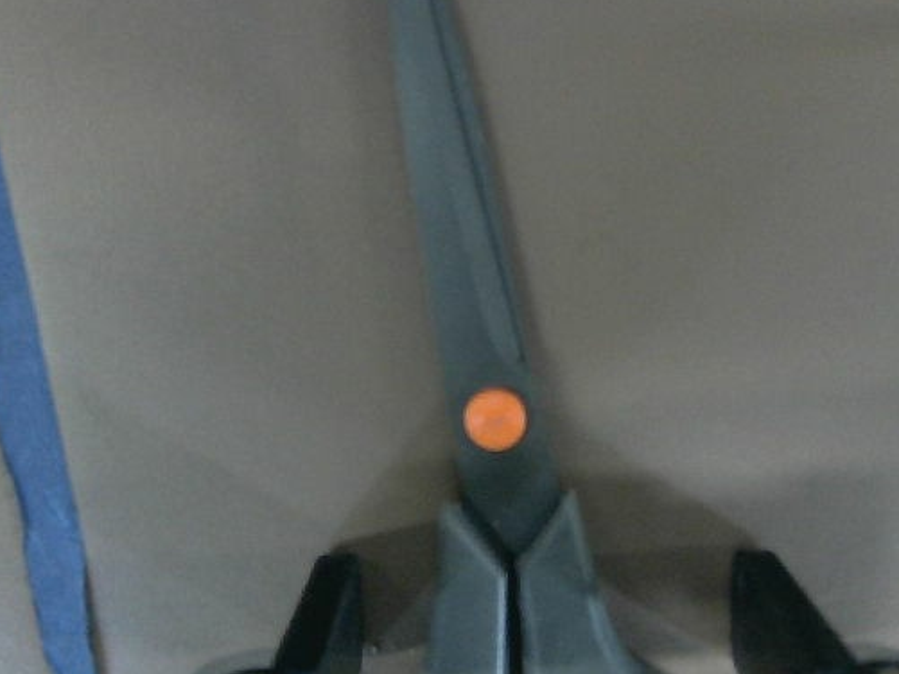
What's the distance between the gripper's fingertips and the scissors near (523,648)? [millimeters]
22
